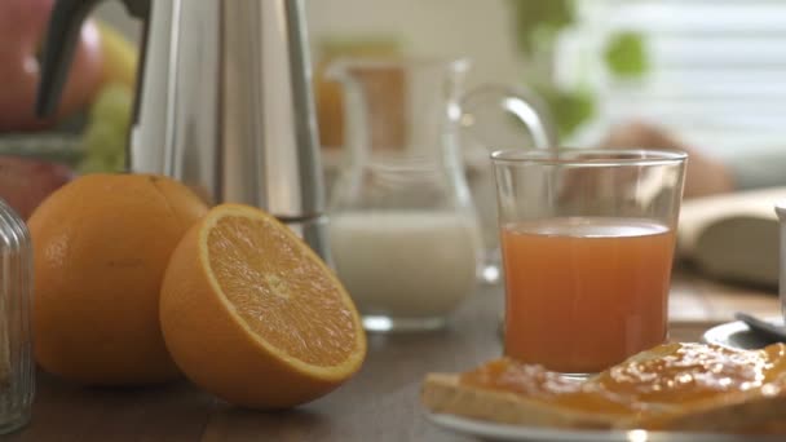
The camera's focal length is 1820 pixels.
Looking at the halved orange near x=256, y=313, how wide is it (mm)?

Approximately 79 mm.

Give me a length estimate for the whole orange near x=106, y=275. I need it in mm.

Approximately 82 mm.

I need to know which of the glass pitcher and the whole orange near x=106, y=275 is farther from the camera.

The glass pitcher.

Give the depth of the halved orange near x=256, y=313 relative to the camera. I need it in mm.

Approximately 676 mm.

